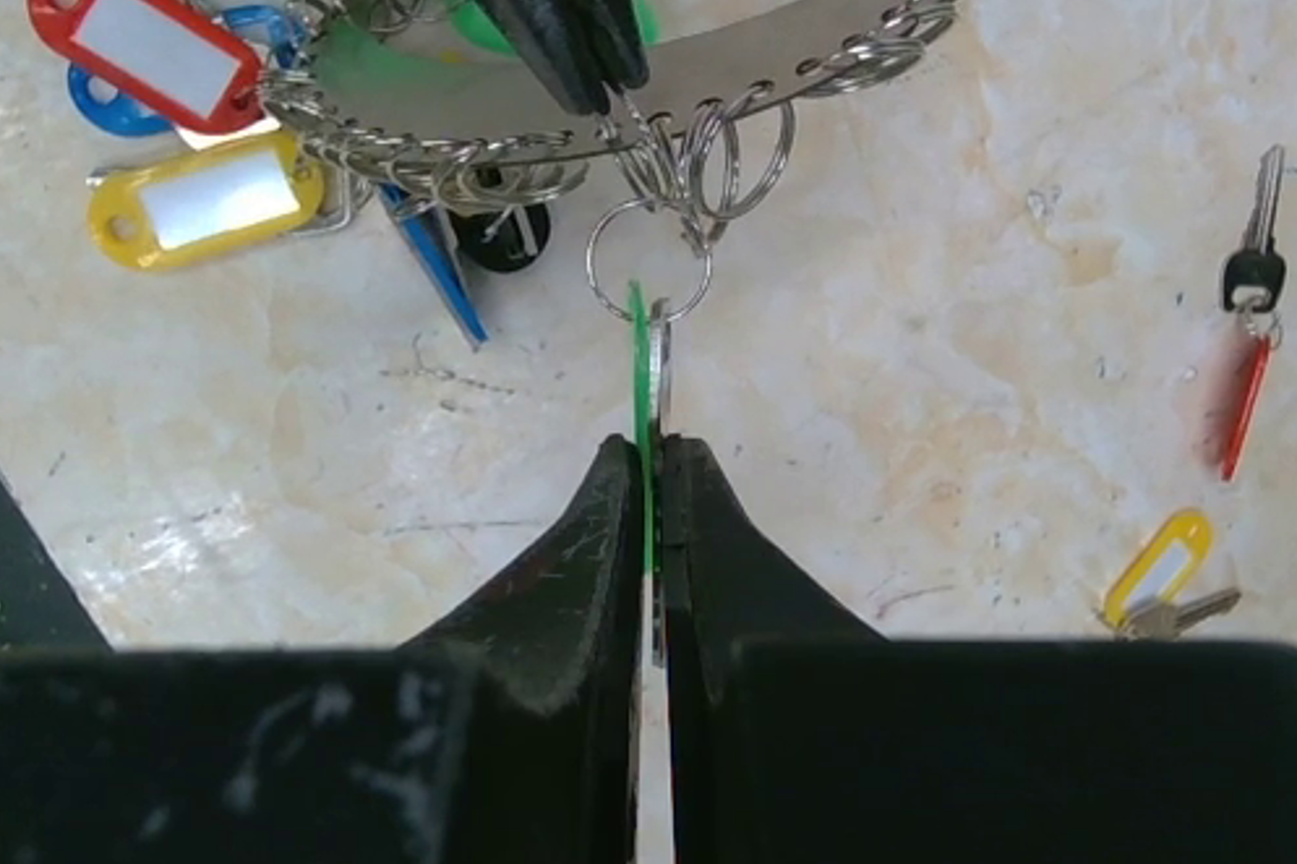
Prompt: To move the yellow-tagged key @ <202, 204> to the centre of the picture, should it be slid right or left?
Response: right

Prompt: To blur out the red key @ <97, 9> for privacy, which half of the image should I blur, left or right?
Response: left

